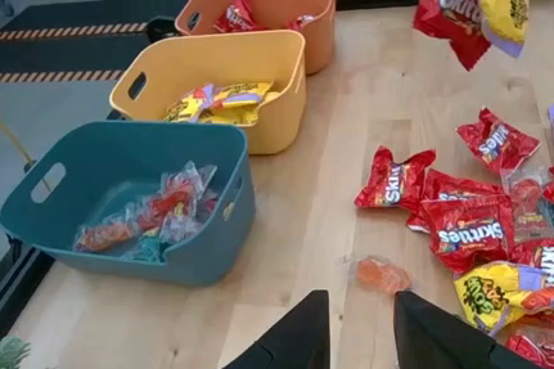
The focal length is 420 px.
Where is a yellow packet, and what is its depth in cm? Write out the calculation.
Position in the image: (503, 293)
Endpoints: (464, 310), (545, 277)
Apparent size = √((545 - 464)² + (310 - 277)²) = 87 px
True size ≈ 6.3 cm
Distance = focal length · true size / apparent size = 420 · 6.3 / 87 = 30.4 cm
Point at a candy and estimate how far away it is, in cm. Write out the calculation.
Position in the image: (500, 145)
Endpoints: (478, 122), (521, 161)
Apparent size = √((521 - 478)² + (161 - 122)²) = 58 px
True size ≈ 5.8 cm
Distance = focal length · true size / apparent size = 420 · 5.8 / 58 = 42.0 cm
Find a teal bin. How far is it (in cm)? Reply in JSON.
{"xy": [117, 154], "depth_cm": 43.7}
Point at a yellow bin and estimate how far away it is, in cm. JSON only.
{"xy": [183, 63], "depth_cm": 52.1}
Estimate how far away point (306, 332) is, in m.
0.08
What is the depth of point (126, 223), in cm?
41.2
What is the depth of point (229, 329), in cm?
34.5
